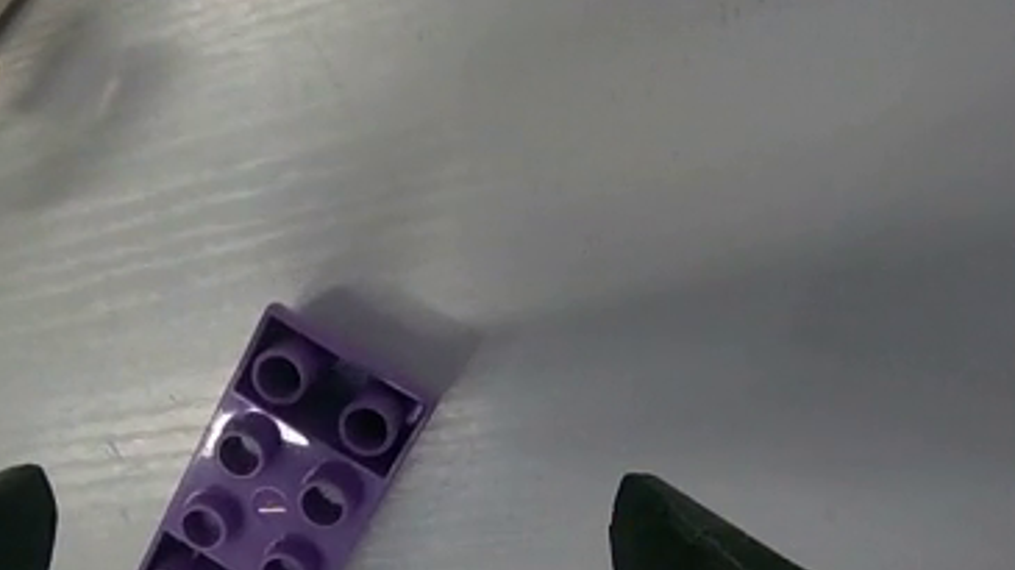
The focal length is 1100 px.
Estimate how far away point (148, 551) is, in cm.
20.0
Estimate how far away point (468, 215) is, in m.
0.18
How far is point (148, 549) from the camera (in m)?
0.20
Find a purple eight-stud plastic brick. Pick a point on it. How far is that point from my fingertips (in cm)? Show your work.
Where the fingertips would meet: pixel (328, 499), depth ≈ 14.9 cm
Purple eight-stud plastic brick: pixel (282, 490), depth ≈ 18.7 cm
Forward = object depth - fingertip depth = 18.7 - 14.9 = 3.8 cm
Right of the fingertips ≈ -0.9 cm
Down from the fingertips ≈ 0.3 cm
Distance = sqrt(forward^2 + right^2 + down^2) = sqrt(3.8^2 + (-0.9)^2 + 0.3^2) = 3.9 cm
